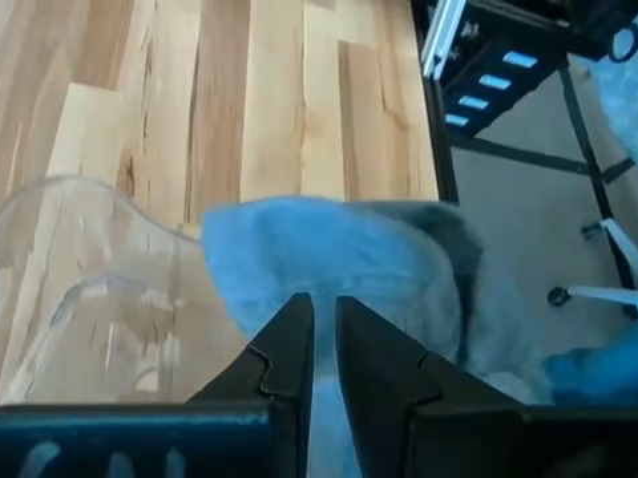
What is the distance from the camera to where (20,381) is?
23.3cm

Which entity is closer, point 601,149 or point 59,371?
point 59,371

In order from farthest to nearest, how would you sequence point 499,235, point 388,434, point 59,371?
point 499,235 > point 59,371 > point 388,434

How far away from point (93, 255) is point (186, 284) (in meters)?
0.063

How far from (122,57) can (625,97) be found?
7.684ft

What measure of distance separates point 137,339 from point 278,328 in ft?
0.707

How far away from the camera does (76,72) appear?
1.019 feet

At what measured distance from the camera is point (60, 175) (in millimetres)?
280

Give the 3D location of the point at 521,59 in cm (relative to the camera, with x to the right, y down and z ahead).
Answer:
(25.5, -22.8, 55.8)

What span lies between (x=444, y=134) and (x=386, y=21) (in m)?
0.140

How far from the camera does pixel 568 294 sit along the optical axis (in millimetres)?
1568

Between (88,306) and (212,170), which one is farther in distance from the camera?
(212,170)

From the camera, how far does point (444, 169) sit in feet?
1.367

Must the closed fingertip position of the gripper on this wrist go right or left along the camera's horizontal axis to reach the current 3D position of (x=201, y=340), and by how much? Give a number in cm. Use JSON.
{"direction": "left", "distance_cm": 8.1}

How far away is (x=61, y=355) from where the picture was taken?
0.805ft

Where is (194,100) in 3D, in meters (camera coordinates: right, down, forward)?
(-0.100, -0.111, 0.340)

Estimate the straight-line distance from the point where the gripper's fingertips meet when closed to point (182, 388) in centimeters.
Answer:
19.3

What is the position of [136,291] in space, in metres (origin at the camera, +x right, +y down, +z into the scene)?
(-0.120, 0.034, 0.274)

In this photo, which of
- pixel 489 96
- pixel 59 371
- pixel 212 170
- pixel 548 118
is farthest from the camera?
pixel 548 118

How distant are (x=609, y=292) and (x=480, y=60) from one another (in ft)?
4.367

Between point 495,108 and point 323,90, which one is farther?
point 495,108

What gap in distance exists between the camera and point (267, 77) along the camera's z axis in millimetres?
376

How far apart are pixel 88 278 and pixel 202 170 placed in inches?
4.41

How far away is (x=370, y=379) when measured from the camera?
7.7 cm

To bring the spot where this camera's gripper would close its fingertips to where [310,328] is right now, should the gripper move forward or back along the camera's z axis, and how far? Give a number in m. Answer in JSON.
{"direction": "back", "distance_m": 0.025}

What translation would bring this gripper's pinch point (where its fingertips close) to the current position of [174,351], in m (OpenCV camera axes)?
(-0.096, 0.052, 0.160)

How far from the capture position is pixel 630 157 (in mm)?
1989
